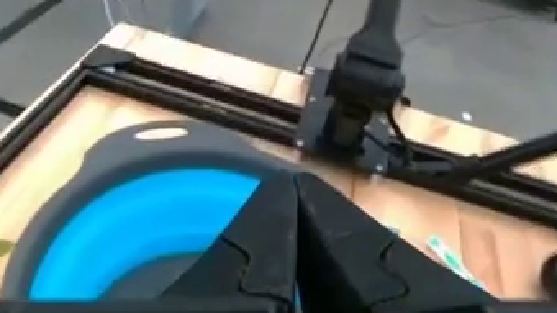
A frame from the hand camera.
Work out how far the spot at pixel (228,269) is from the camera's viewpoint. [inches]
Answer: Approx. 2.7 inches.
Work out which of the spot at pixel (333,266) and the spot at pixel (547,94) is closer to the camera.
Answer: The spot at pixel (333,266).
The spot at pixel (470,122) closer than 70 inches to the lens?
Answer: No.
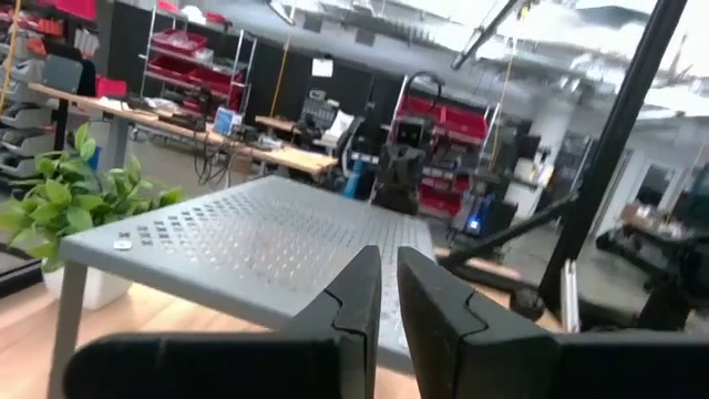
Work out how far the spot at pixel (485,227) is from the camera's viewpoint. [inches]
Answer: Approx. 160.4 inches.
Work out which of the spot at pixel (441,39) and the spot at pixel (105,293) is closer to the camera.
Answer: The spot at pixel (105,293).
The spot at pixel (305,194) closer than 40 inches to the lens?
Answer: Yes.
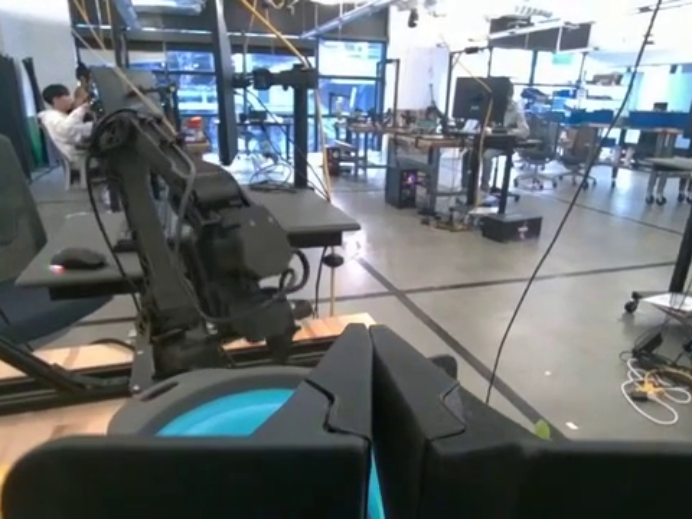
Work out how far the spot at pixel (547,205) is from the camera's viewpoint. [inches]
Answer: Approx. 213.7 inches.
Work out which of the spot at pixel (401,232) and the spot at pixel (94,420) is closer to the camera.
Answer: The spot at pixel (94,420).
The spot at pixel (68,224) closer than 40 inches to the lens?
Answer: No.
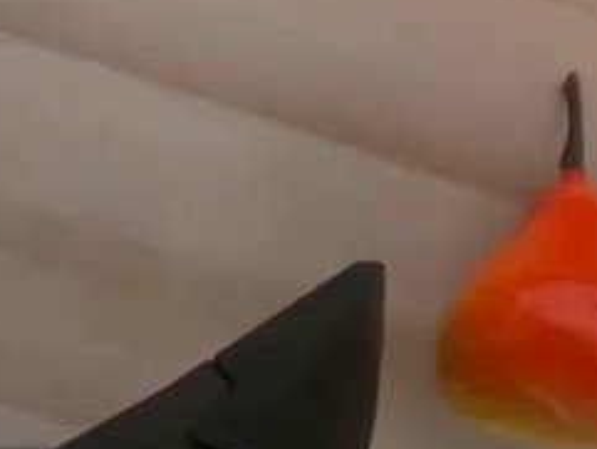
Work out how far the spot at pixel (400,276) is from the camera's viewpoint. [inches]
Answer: Approx. 4.6 inches.
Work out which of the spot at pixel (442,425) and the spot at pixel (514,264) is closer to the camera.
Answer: The spot at pixel (514,264).
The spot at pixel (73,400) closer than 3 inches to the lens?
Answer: No.
